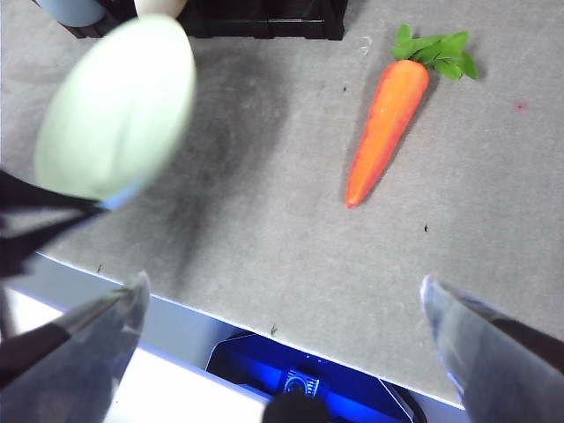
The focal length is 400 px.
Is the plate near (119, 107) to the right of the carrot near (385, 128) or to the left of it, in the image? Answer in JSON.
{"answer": "left"}
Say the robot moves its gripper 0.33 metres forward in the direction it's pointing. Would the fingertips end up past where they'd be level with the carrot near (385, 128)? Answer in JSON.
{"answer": true}
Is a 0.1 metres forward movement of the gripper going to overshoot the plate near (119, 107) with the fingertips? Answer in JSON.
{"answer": false}
